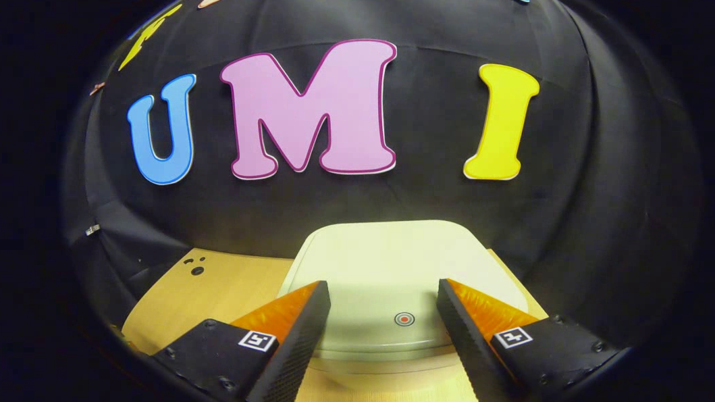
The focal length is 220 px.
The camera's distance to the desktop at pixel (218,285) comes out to 0.51 m.
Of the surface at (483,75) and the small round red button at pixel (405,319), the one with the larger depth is the surface at (483,75).
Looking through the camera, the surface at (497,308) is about 0.09 m away.
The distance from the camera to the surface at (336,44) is 0.29 m.
